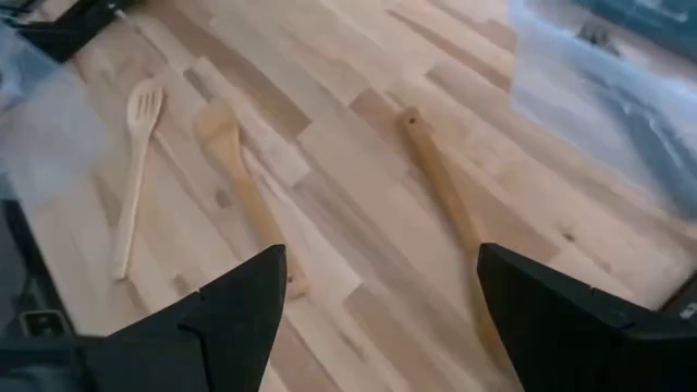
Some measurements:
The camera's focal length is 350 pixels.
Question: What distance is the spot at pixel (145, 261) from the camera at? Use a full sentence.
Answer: The spot at pixel (145, 261) sits 45.2 centimetres from the camera.

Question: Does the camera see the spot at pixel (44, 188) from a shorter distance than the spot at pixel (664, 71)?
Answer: no

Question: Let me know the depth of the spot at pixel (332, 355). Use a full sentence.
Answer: The distance between the lens and the spot at pixel (332, 355) is 36.2 centimetres.

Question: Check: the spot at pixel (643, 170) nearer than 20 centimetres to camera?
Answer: no

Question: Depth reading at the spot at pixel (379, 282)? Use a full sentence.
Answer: Seen from the camera, the spot at pixel (379, 282) lies at a depth of 37.4 centimetres.

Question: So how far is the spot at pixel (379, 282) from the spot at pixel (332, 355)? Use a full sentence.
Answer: The distance of the spot at pixel (379, 282) from the spot at pixel (332, 355) is about 8.8 centimetres.

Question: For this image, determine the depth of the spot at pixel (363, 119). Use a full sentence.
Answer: The spot at pixel (363, 119) is at a depth of 44.0 centimetres.

